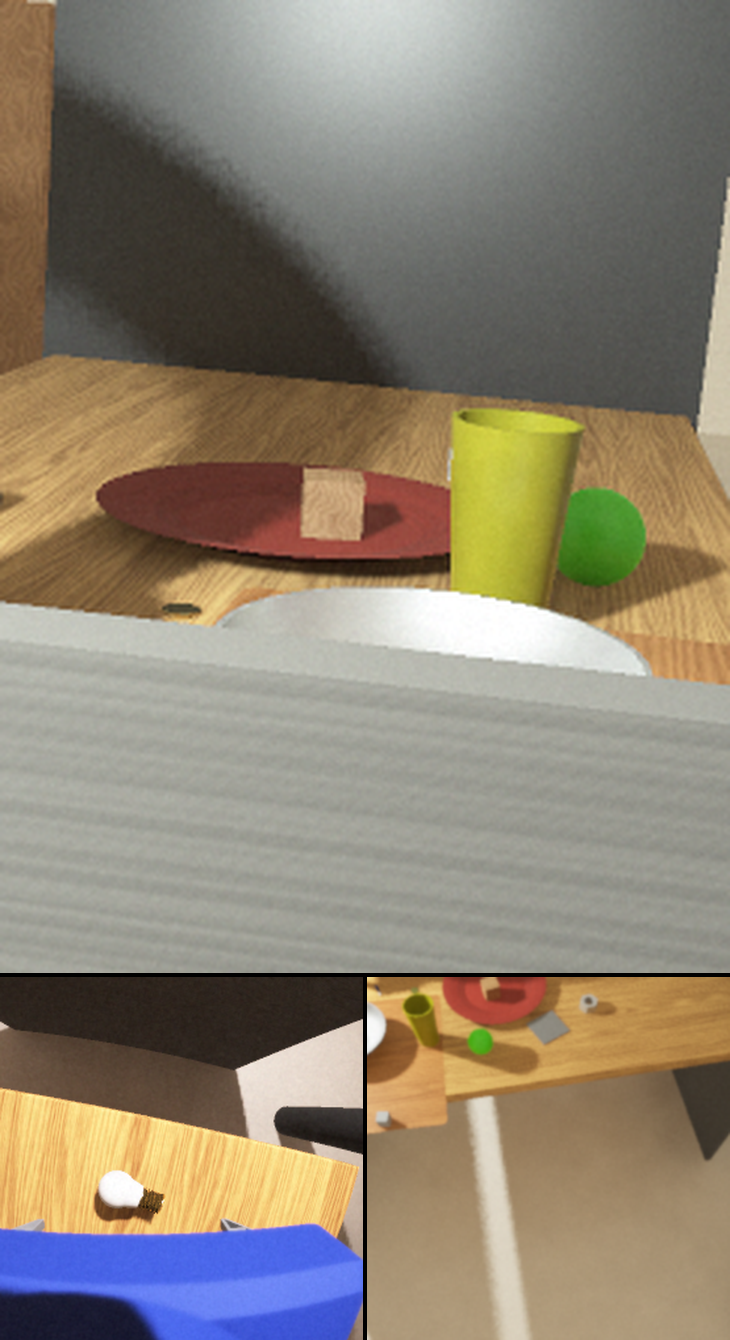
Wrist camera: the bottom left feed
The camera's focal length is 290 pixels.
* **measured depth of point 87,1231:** 229 millimeters
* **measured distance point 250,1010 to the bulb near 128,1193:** 299 millimeters
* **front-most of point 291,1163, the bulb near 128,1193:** the bulb near 128,1193
